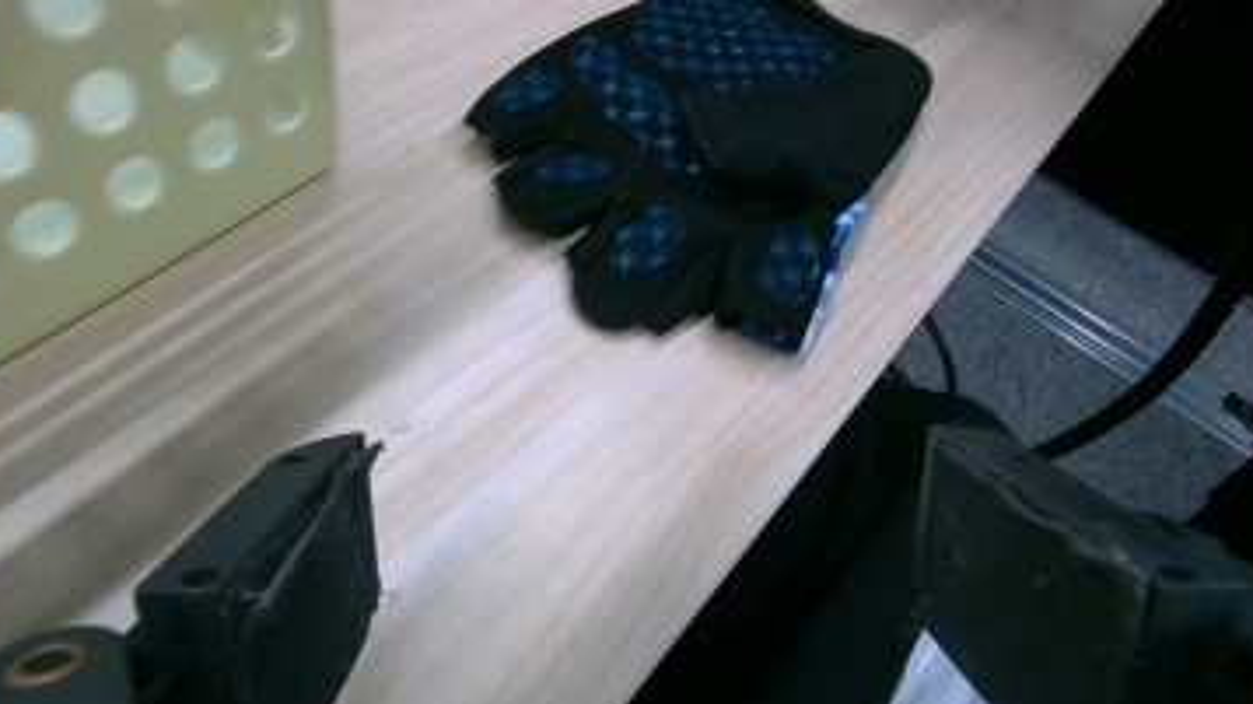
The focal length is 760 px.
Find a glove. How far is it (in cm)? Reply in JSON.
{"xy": [698, 127], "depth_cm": 16.6}
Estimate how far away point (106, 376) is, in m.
0.127
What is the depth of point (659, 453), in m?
0.139
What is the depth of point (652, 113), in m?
0.177
